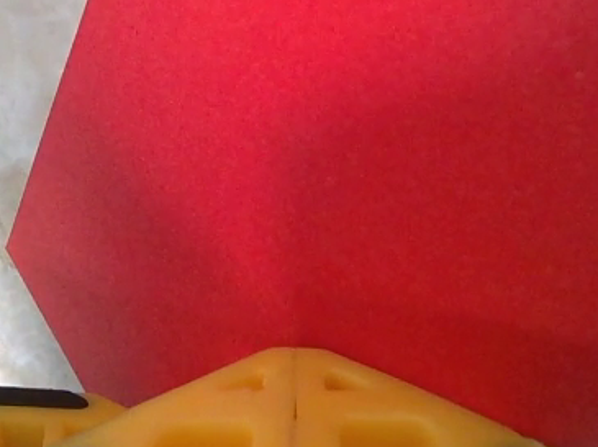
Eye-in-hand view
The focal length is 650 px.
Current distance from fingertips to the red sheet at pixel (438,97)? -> 49mm
